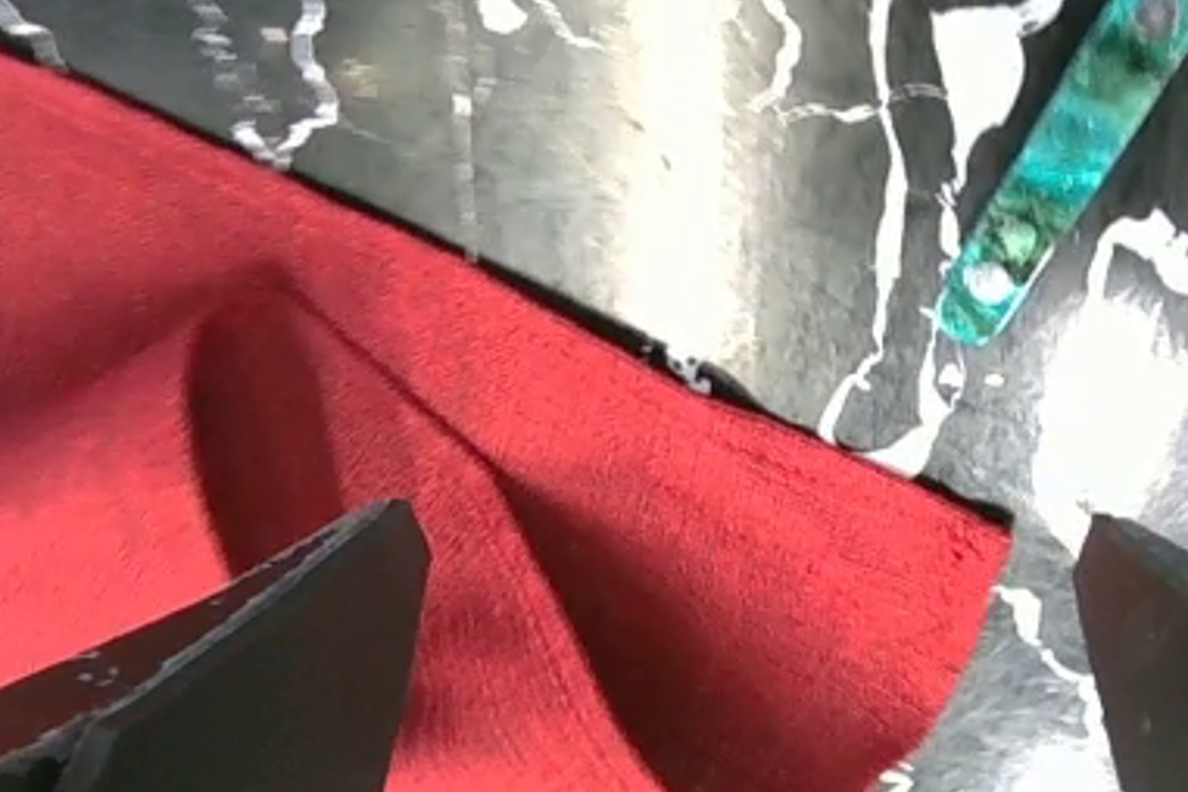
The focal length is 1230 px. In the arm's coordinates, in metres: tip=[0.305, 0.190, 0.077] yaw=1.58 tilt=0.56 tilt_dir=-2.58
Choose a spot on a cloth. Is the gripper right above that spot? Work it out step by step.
Cloth: pixel (76, 360)
Going straight down, the gripper lands at: (867, 350)
Error right in the picture ≈ -0.163 m
Error up in the picture ≈ -0.015 m
Picture right, in the arm's axes = (cos(yaw), sin(yaw)) = (cos(1.58), sin(1.58)) = (-0.009, 1.000)
Picture up, in the arm's axes = (-sin(yaw), cos(yaw)) = (-1.000, -0.009)
Move = error right × picture right + error up × picture up = -0.163 × (-0.009, 1.000) + (-0.015) × (-1.000, -0.009) = (0.016, -0.163) m
Target = tip + move = (0.305, 0.190) + (0.016, -0.163) = (0.321, 0.027) m
Distance to move = √(0.016² + (-0.163)²) = 0.164 m
Lined up (within 0.02 m)? 0.164 ≥ 0.02, so no
